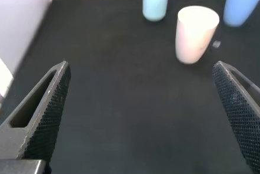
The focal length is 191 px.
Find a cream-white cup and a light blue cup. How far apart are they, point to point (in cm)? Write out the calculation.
Cream-white cup: pixel (194, 33), depth ≈ 35.6 cm
Light blue cup: pixel (243, 2), depth ≈ 45.2 cm
Gap in the image plane ≈ 18.2 cm
Depth gap = 45.2 − 35.6 = 9.6 cm
Total distance = √(gap in the image plane² + depth gap²) = √(18.2² + 9.6²) = 20.6 cm
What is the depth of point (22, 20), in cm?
50.0
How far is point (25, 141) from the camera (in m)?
0.073
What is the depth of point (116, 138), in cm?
31.5
